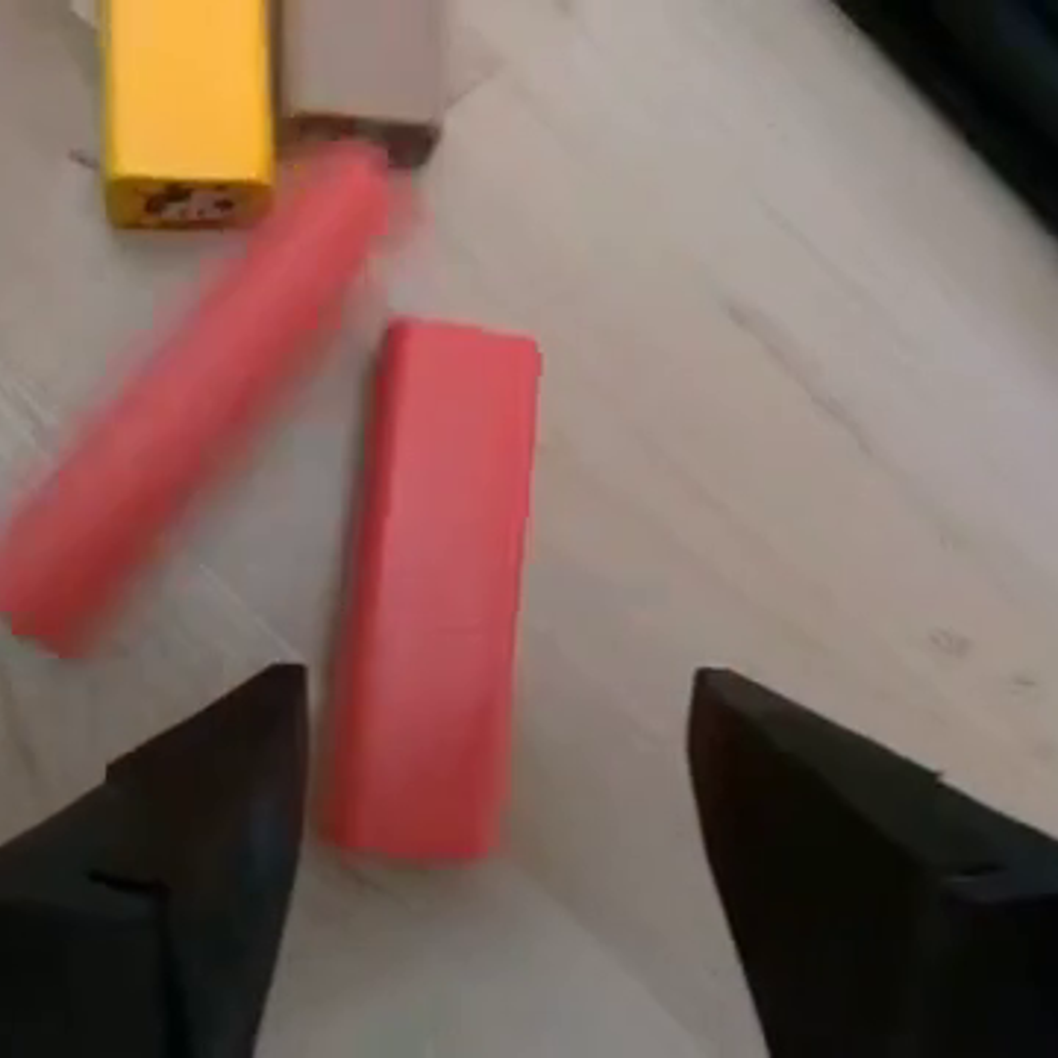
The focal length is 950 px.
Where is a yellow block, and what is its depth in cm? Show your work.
Location: (189, 160)
Edges: (107, 114), (271, 114)
Span in pixels = 271 - 107 = 164 px
Physical span ≈ 2.3 cm
Depth = focal length * physical span / span in pixels = 950 * 2.3 / 164 = 13.3 cm
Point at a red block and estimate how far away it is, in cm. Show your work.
Location: (424, 665)
Edges: (410, 859), (452, 323)
Span in pixels = sqrt((452 - 410)^2 + (859 - 323)^2) = 538 px
Physical span ≈ 7.6 cm
Depth = focal length * physical span / span in pixels = 950 * 7.6 / 538 = 13.4 cm
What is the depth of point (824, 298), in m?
0.17
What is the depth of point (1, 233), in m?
0.14
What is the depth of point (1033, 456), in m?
0.17
